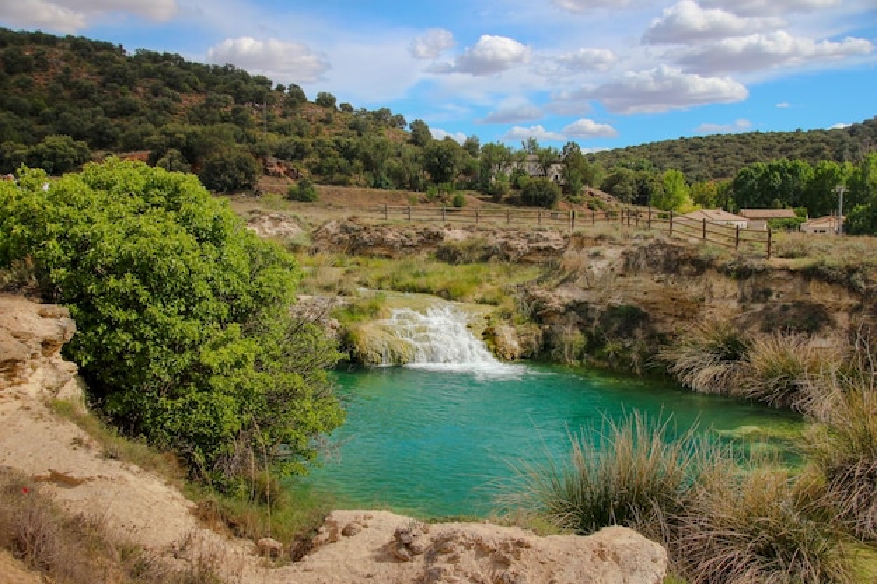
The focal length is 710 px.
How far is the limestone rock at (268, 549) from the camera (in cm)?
782.2
